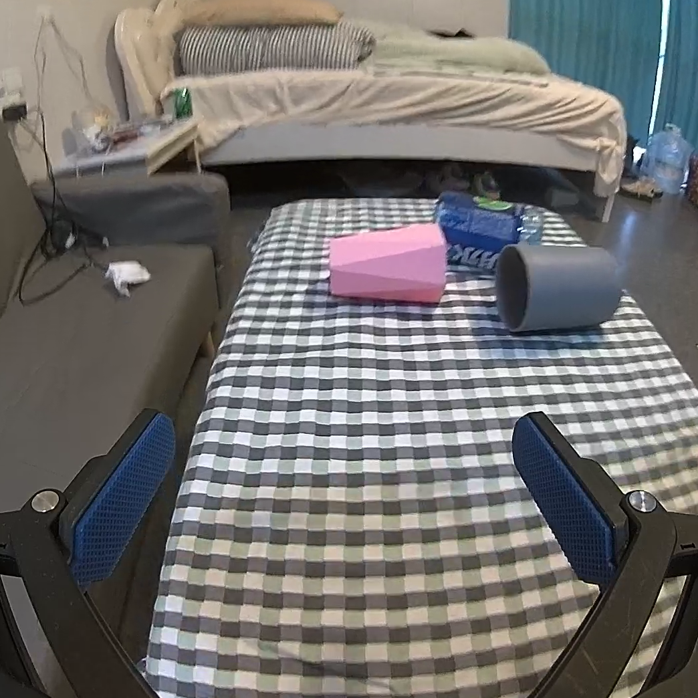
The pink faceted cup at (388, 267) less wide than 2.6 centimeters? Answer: No.
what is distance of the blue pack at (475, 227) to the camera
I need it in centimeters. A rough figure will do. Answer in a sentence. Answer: The blue pack at (475, 227) has a depth from the camera of 37 centimeters.
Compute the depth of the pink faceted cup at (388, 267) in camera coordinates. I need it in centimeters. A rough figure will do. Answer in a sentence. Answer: The pink faceted cup at (388, 267) is at a depth of 33 centimeters.
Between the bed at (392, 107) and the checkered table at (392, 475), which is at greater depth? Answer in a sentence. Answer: Of the bed at (392, 107) and the checkered table at (392, 475), the one farther from the camera is the bed.
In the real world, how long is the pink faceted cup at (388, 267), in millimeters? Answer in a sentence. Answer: Measured end to end, the pink faceted cup at (388, 267) is approximately 96 millimeters.
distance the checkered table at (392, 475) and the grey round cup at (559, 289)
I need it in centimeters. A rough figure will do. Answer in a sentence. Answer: The distance of the checkered table at (392, 475) from the grey round cup at (559, 289) is about 18 centimeters.
